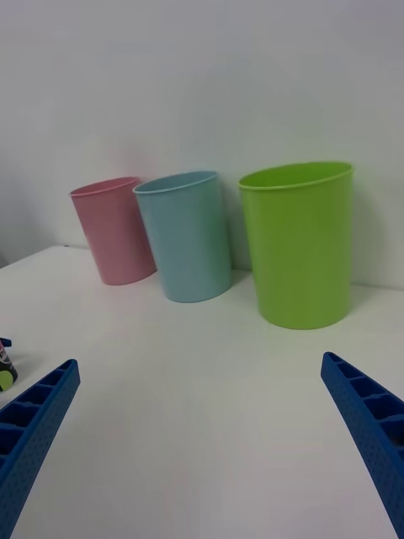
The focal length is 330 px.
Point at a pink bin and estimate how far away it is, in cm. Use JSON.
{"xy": [111, 220], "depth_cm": 67.9}
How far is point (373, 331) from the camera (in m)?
0.458
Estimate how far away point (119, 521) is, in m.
0.312
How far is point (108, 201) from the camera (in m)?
0.659
